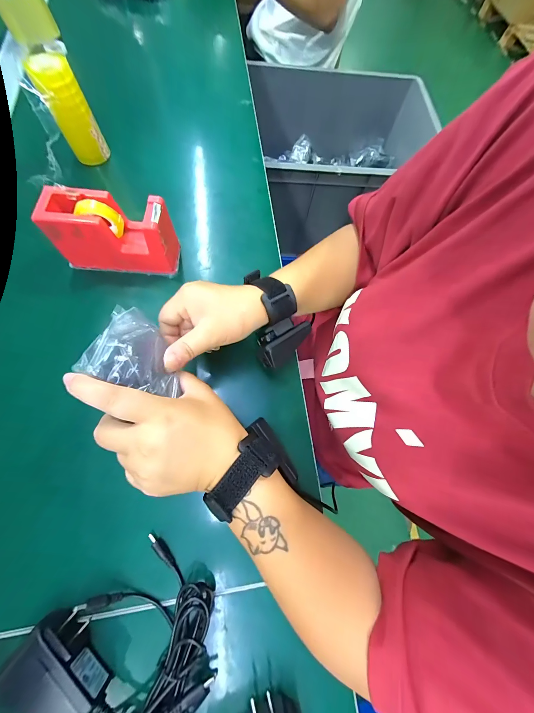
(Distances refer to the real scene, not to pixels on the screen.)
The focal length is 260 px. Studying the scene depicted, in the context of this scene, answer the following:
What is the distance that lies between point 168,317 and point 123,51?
921 millimetres

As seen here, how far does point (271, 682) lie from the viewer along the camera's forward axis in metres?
0.215

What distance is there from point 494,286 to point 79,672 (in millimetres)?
389

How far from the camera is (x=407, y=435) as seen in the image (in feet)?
0.666

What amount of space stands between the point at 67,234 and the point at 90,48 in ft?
2.605

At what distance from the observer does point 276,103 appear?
766mm

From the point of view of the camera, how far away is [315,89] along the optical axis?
2.420ft

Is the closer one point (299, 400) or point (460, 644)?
point (460, 644)

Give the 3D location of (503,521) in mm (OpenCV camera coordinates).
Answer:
(136, 95, 149)

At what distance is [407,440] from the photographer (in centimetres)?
20.1

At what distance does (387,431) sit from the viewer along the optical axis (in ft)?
0.709

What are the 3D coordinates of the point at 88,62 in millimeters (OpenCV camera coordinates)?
(-472, -777, 681)

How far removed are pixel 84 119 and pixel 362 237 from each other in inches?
15.99

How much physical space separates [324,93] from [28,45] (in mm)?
689

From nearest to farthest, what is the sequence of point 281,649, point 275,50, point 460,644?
point 460,644 → point 281,649 → point 275,50

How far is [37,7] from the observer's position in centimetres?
46.4

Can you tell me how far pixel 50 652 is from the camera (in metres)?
0.190

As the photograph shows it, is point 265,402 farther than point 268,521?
Yes

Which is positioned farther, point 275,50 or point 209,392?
point 275,50

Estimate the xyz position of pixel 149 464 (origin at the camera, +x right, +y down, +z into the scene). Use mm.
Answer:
(-80, 73, 175)

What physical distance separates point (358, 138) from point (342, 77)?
0.582ft

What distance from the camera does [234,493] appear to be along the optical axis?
189 millimetres

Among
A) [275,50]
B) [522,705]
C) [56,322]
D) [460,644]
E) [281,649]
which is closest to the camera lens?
[522,705]
